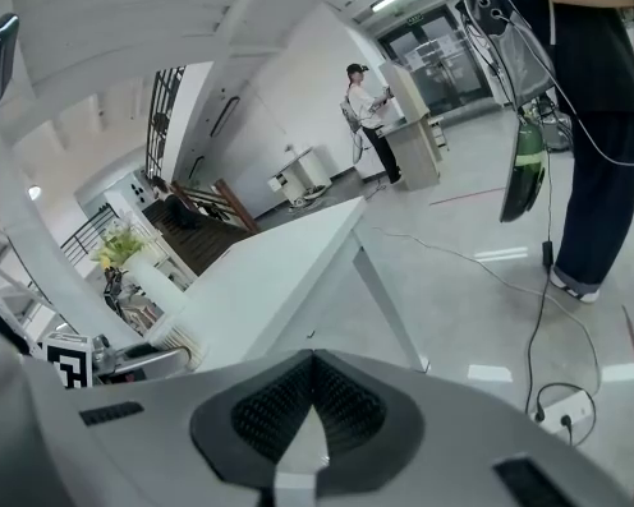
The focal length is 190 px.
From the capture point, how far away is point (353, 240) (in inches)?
14.51

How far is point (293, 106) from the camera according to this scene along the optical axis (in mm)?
2829

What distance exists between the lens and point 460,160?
6.293 feet

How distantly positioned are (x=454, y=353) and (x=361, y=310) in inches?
23.25

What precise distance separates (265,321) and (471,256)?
4.029 feet

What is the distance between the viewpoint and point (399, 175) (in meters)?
2.464

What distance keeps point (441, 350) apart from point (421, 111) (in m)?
2.099

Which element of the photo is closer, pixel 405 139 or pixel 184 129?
pixel 405 139

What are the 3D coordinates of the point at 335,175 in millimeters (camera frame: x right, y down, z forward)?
(341, -1435, 3411)

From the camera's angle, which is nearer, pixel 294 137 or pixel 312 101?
pixel 312 101

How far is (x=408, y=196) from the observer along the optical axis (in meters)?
1.994

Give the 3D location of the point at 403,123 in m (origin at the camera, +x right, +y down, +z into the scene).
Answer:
(0.863, -1.312, 1.643)

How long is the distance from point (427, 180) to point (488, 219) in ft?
3.154

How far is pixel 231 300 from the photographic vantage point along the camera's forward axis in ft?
1.169

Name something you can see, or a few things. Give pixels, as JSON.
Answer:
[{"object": "power strip", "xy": [563, 410]}]

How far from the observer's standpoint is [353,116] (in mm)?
2161

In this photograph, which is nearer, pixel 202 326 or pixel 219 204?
pixel 202 326

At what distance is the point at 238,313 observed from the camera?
0.967 ft
